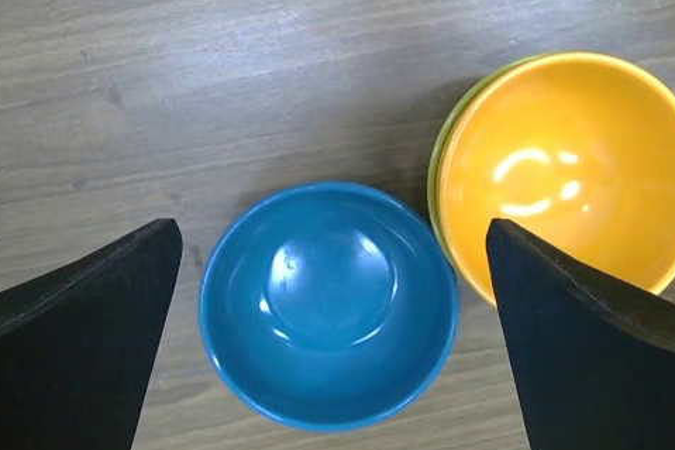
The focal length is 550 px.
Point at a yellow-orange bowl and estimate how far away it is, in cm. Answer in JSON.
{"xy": [574, 147], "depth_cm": 25.3}
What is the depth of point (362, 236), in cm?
28.1
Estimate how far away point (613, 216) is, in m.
0.251
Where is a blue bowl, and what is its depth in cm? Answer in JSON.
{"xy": [327, 303], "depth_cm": 28.6}
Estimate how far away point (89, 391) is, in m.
0.100
